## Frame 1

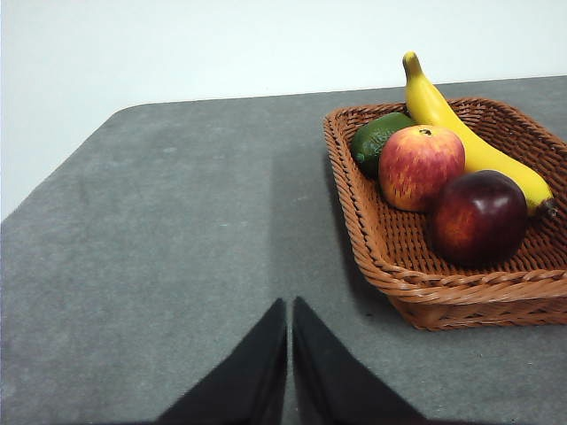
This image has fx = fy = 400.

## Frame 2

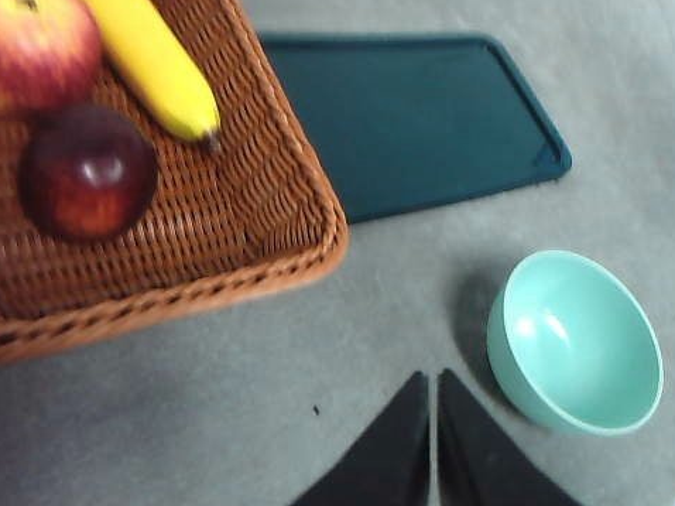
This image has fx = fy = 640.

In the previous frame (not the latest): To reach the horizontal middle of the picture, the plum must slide left.
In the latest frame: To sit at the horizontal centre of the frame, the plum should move right.
